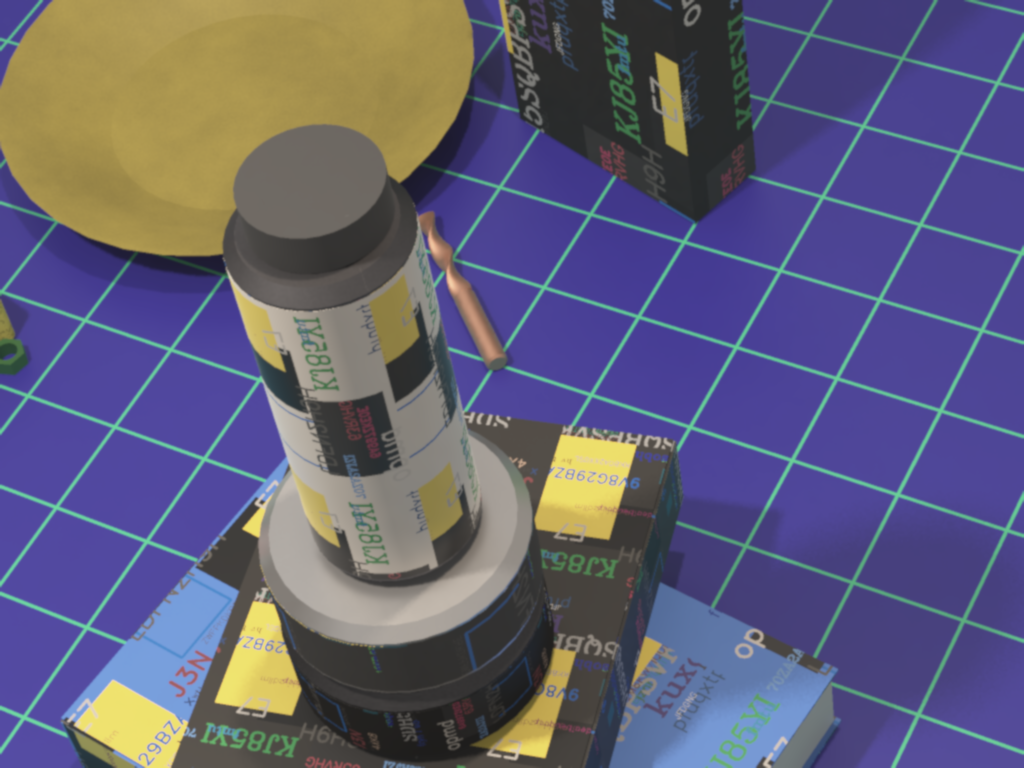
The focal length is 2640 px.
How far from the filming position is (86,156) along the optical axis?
3.621 ft

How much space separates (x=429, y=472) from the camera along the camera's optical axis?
754mm

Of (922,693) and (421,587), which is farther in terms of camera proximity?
(922,693)

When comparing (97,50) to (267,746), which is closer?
(267,746)

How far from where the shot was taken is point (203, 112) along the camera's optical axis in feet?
3.668

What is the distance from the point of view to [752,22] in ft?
3.659

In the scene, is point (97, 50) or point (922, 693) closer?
point (922, 693)

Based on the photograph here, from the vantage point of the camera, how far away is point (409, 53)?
1115 mm

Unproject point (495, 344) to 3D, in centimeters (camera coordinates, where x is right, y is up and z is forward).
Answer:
(-0.6, 1.5, 101.1)

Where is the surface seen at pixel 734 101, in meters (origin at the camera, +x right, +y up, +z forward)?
(0.086, 0.110, 1.022)

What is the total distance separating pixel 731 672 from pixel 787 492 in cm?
10.5

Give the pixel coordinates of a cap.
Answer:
(314, 198)

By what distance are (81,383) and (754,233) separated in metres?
0.272

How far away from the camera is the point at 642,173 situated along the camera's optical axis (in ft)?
3.448

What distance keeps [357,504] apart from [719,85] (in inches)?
12.50

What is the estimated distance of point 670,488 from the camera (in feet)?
2.953

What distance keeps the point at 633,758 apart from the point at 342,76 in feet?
1.245

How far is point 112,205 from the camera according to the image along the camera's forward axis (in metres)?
1.080

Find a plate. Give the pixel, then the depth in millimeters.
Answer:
(208,90), 1126 millimeters
